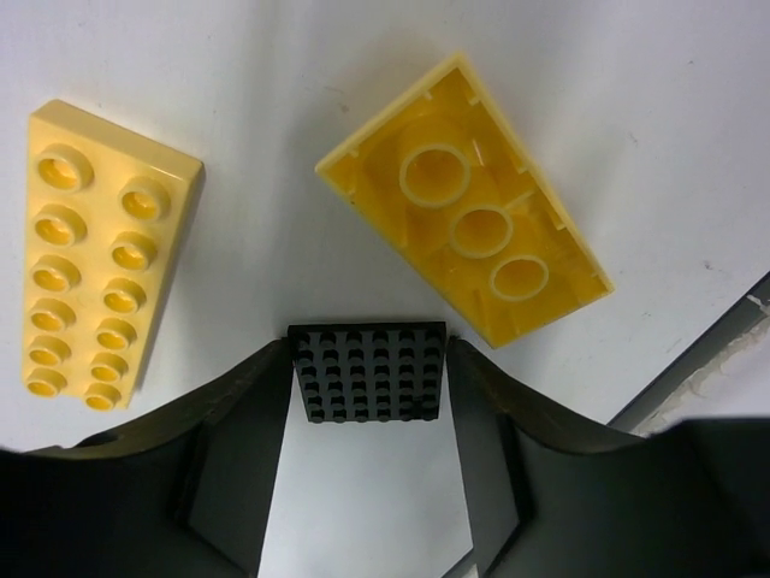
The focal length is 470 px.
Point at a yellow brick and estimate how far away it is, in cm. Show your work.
Position in the image: (437, 171)
Edge pixels: (405, 258), (537, 170)
Apparent span = √((537 - 405)² + (258 - 170)²) = 159 px
True span ≈ 3.0 cm
Depth = focal length × true span / apparent span = 470 × 3.0 / 159 = 8.9 cm
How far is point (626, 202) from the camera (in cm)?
11.6
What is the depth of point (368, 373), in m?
0.155
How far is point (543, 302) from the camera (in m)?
0.108
